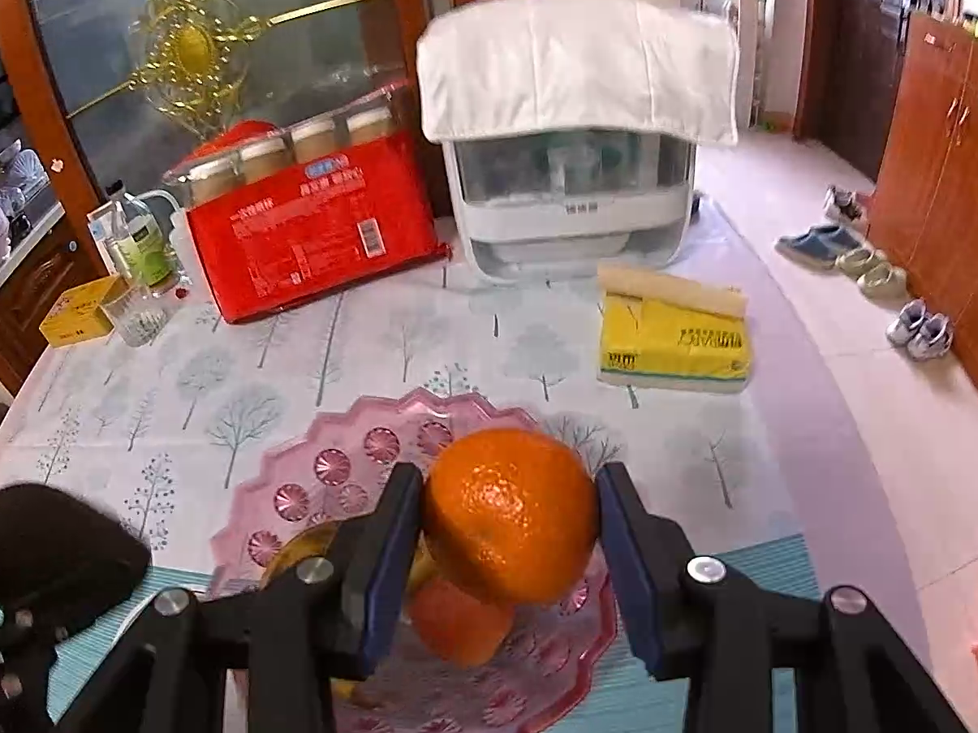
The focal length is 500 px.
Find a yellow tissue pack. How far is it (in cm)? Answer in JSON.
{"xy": [652, 341], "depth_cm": 40.8}
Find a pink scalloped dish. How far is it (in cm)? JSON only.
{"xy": [427, 718], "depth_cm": 23.3}
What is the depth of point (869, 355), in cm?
132.0
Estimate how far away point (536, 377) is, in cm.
46.2
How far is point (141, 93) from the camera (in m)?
0.529
